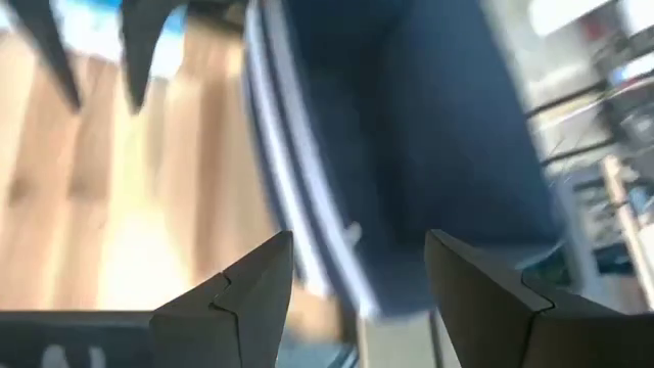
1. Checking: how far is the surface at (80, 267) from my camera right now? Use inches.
13.2 inches
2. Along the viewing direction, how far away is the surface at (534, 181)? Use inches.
15.4 inches
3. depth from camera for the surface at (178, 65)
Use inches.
18.2 inches
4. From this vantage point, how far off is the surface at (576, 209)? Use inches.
102.3 inches
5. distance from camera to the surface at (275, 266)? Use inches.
3.2 inches
